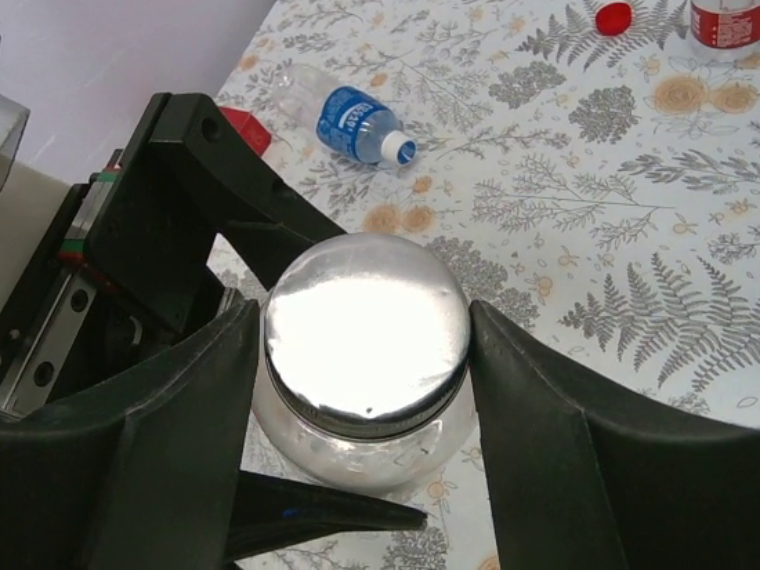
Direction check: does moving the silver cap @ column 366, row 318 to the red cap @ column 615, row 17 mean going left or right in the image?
right
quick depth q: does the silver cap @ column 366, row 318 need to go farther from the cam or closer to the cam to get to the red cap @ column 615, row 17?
farther
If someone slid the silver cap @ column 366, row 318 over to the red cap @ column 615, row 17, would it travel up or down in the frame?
up
